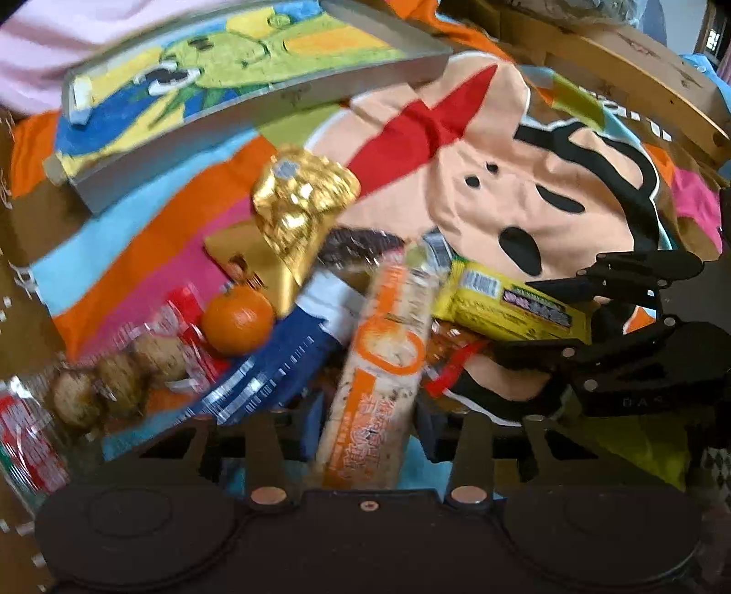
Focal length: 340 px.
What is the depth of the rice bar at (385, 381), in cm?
13.4
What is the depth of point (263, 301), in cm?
16.2
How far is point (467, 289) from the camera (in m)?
0.205
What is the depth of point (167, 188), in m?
0.188
